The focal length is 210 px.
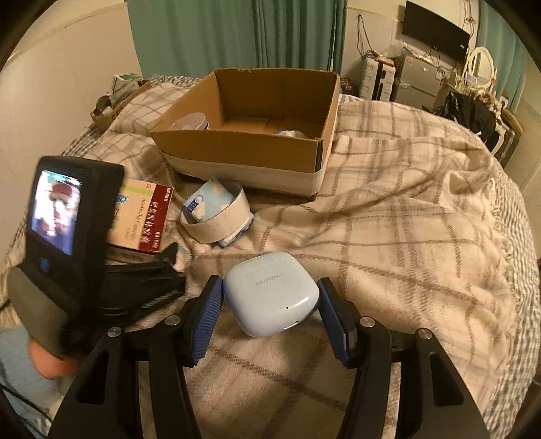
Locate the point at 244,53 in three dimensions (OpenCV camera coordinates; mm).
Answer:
(-251, -1705, 1516)

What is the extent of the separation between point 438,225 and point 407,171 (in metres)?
0.082

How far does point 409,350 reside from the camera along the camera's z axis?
0.057 m

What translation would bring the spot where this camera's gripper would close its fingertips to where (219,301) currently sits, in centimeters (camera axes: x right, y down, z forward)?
(-2.9, 0.4, -2.3)

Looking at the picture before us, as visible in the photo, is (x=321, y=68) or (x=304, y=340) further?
(x=321, y=68)

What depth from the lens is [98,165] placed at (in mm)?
79

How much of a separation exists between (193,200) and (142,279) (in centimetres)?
12.1

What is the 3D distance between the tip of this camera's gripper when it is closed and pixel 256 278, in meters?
0.024

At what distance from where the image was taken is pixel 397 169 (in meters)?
0.226

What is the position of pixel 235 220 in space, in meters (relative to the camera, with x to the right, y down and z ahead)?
(-0.038, -0.006, 0.225)

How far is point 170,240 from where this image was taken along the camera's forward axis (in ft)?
0.716

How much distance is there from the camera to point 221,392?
0.254 feet

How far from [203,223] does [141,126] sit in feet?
0.872

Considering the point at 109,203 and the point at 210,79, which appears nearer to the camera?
the point at 109,203

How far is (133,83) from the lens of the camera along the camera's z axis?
433 millimetres

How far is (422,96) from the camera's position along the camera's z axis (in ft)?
3.901

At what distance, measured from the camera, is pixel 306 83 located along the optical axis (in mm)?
270

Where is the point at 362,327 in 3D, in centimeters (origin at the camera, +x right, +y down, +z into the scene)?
(3.6, 4.0, 6.9)

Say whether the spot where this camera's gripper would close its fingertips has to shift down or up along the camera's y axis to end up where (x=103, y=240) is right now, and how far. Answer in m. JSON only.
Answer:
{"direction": "up", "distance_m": 0.028}

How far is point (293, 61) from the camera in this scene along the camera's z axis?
5.639 feet

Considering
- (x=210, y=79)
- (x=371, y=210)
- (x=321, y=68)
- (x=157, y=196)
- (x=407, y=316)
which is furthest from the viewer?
(x=321, y=68)

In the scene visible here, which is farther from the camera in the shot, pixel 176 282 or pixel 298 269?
pixel 176 282

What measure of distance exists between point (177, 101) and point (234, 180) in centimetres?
15.6

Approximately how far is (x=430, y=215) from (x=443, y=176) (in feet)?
0.230

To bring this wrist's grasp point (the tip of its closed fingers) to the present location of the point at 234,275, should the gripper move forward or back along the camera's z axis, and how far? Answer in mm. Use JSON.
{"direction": "back", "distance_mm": 18}

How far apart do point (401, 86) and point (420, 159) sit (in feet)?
5.799

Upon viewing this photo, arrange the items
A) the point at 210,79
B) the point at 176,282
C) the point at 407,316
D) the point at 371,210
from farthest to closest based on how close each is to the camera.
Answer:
the point at 210,79 > the point at 371,210 > the point at 176,282 > the point at 407,316
